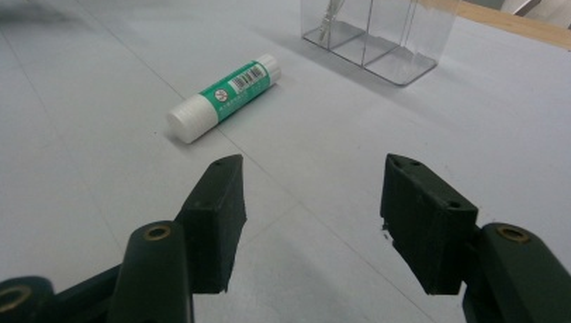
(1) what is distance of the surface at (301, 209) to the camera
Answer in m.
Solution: Approximately 0.178 m.
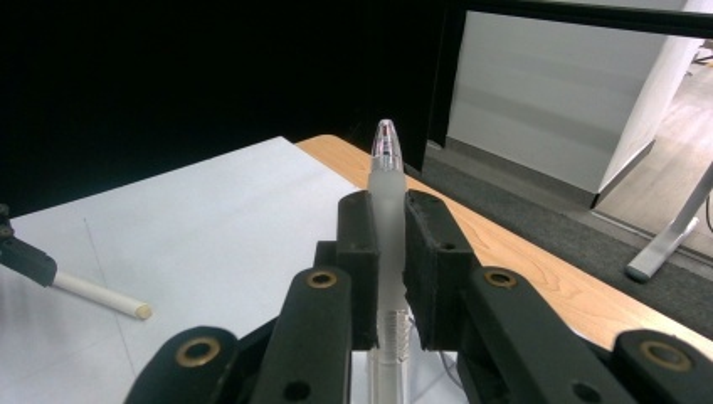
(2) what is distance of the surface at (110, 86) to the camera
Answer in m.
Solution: Approximately 0.847 m.
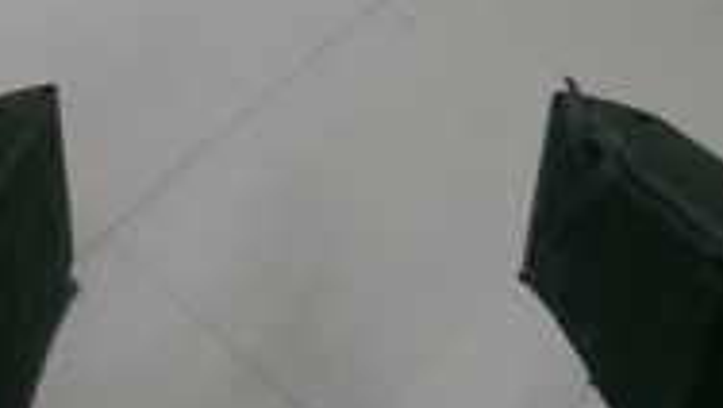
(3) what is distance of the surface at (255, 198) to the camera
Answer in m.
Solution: Approximately 0.178 m.
